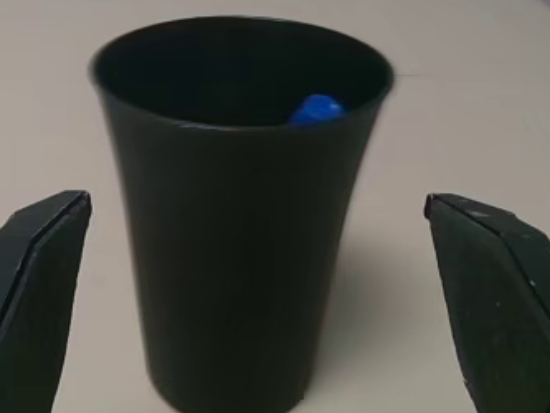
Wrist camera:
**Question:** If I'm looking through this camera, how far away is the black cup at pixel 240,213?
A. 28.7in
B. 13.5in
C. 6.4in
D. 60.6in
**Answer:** C.

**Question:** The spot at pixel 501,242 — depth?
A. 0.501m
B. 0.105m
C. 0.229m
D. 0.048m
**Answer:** B.

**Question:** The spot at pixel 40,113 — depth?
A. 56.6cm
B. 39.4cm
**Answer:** B.

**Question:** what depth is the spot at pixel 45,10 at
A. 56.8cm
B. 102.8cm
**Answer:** A.

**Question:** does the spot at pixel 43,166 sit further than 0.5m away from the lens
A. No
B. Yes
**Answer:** A.

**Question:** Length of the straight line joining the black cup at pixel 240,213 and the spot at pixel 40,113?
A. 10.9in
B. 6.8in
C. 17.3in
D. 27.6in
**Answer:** A.

